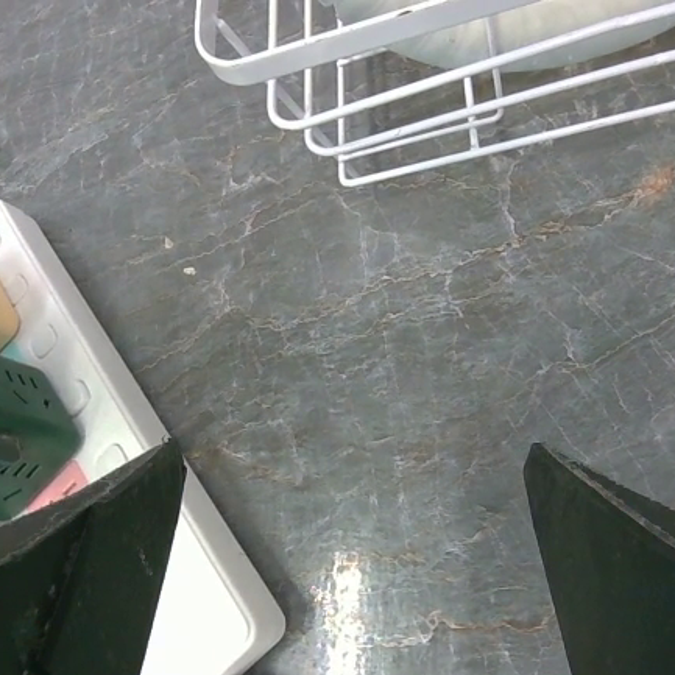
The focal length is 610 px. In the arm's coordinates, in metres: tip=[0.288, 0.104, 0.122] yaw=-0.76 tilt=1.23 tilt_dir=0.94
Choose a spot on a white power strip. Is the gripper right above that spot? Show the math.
White power strip: at (217, 619)
Where the gripper would land: (450, 512)
Gap right in the picture: about -0.087 m
Gap up in the picture: about -0.041 m
Picture right, in the arm's axes = (cos(yaw), sin(yaw)) = (cos(-0.76), sin(-0.76)) = (0.725, -0.689)
Picture up, in the arm's axes = (-sin(yaw), cos(yaw)) = (0.689, 0.725)
Move = gap right * picture right + gap up * picture up = -0.087 * (0.725, -0.689) + (-0.041) * (0.689, 0.725) = (-0.091, 0.030) m
Target = tip + move = (0.288, 0.104) + (-0.091, 0.030) = (0.197, 0.134) m
Length of the move = sqrt((-0.091)^2 + 0.030^2) = 0.096 m
Lined up (within 0.02 m)? 0.096 >= 0.02, so no
